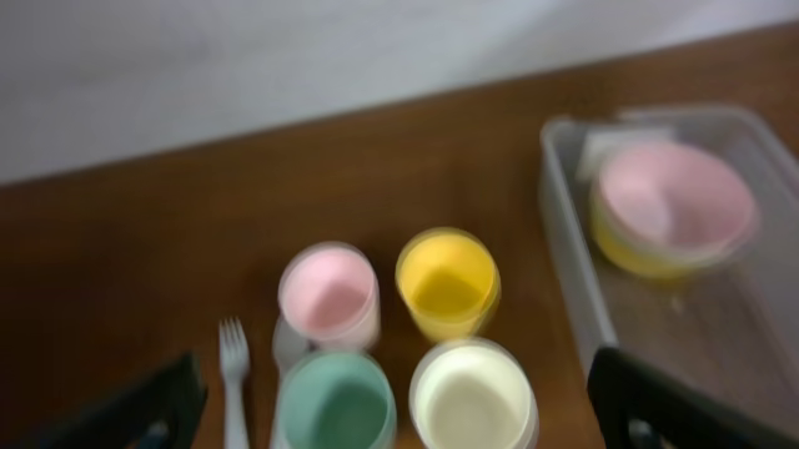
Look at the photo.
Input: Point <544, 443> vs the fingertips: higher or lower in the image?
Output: lower
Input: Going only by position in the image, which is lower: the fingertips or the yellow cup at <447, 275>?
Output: the fingertips
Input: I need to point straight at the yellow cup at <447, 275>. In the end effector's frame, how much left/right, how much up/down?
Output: 4.2 cm to the right; 13.1 cm down
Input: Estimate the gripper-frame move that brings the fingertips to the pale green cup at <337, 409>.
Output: 5.3 cm to the left; 21.4 cm down; 16.4 cm forward
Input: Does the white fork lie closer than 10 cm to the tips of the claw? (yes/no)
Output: no
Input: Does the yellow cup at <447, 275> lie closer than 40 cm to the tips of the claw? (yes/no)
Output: yes
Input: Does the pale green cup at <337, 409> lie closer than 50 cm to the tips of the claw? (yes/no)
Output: yes
